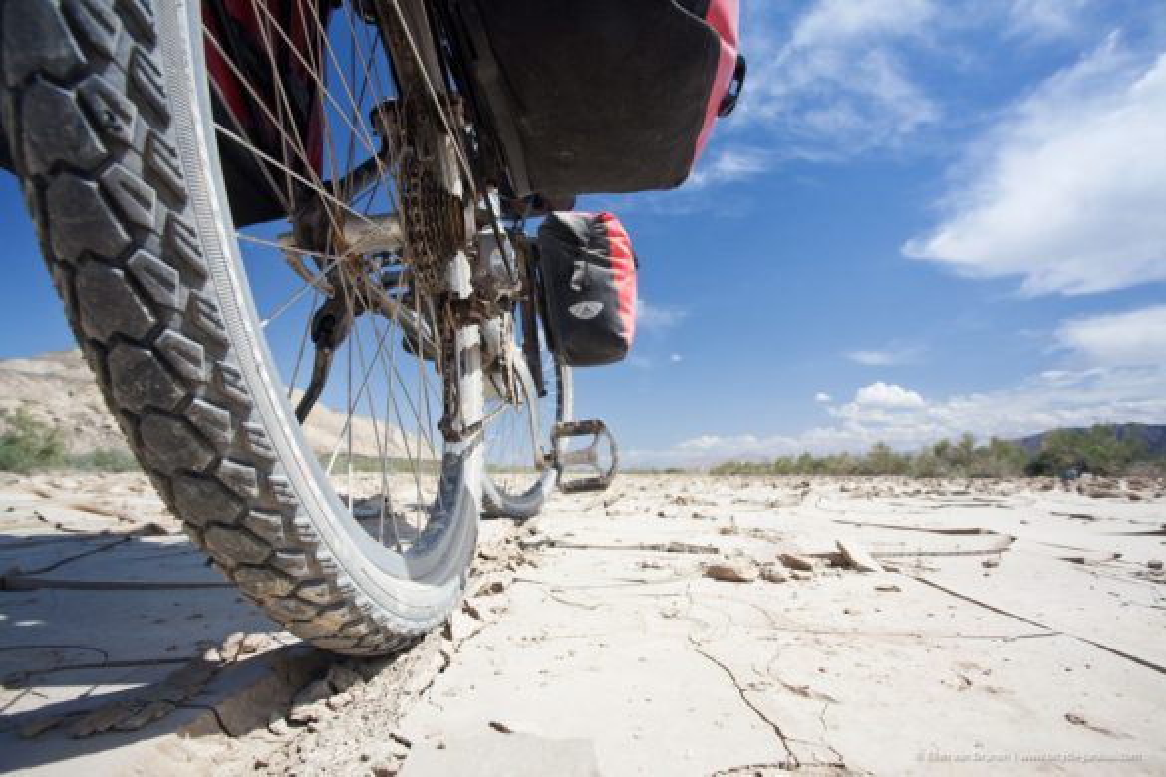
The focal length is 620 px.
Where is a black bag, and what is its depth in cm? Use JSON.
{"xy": [588, 287], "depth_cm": 118.6}
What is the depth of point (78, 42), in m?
0.481
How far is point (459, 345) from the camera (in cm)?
96.8
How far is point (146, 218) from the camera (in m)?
0.501
